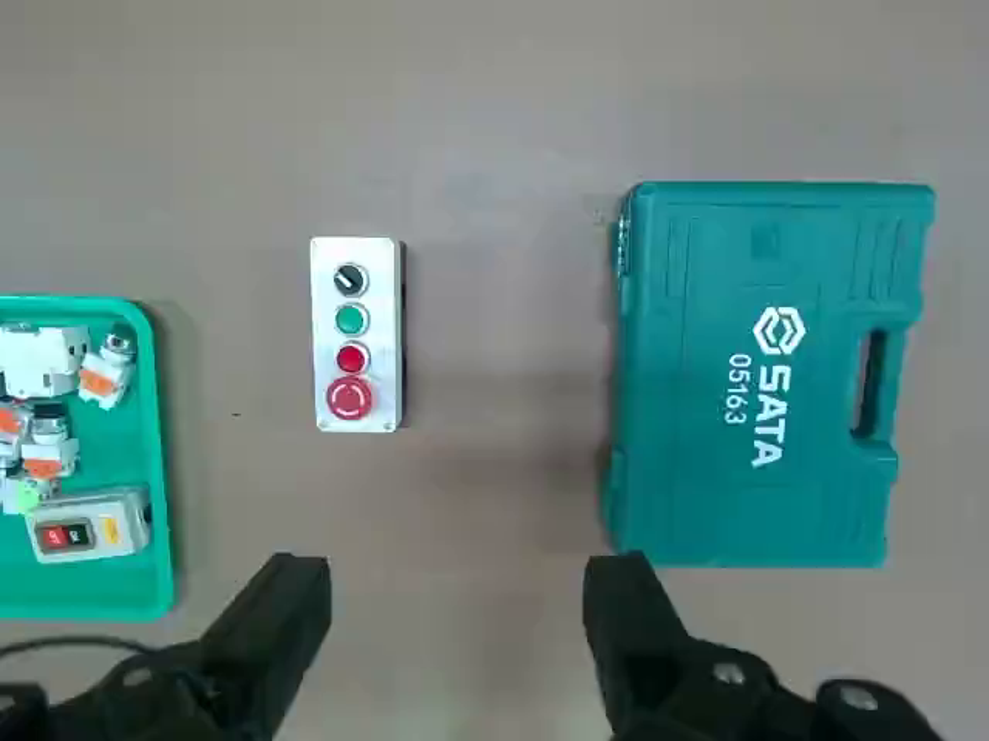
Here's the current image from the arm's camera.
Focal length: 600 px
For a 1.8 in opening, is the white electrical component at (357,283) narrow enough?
No
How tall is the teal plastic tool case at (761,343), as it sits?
Around 3.0 in
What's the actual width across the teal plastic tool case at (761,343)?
Around 10.0 in
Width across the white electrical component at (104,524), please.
Around 2.5 in
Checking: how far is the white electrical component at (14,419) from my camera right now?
Around 22.5 in
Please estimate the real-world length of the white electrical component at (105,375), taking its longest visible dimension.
Around 3.0 in
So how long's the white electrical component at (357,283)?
Around 6.5 in
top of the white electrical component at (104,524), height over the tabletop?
Around 2.2 in
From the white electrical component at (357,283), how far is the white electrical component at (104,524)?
Around 13.7 in
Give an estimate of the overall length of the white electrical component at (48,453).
Around 2.9 in
